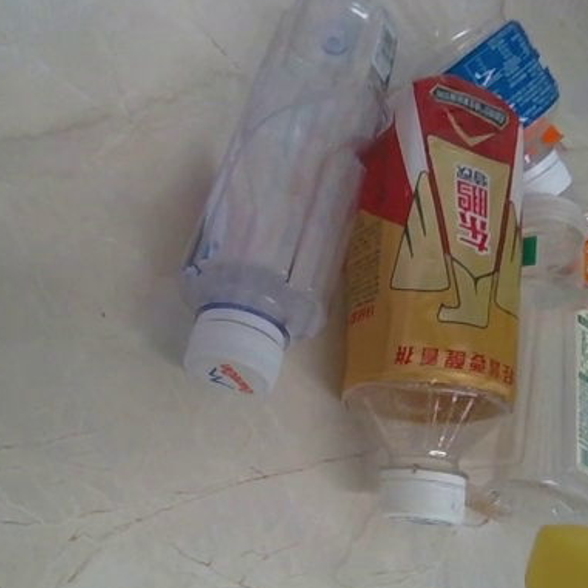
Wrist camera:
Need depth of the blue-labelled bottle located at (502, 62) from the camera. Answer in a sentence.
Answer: The blue-labelled bottle located at (502, 62) sits 28.9 cm from the camera.
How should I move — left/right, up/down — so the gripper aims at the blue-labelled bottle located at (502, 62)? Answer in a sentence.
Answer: The gripper is lined up with the blue-labelled bottle located at (502, 62) once it moves 13.6 cm right and 6.1 cm up.
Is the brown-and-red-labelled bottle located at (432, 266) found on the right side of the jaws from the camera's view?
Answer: yes
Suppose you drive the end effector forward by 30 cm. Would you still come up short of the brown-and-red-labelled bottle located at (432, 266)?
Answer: no
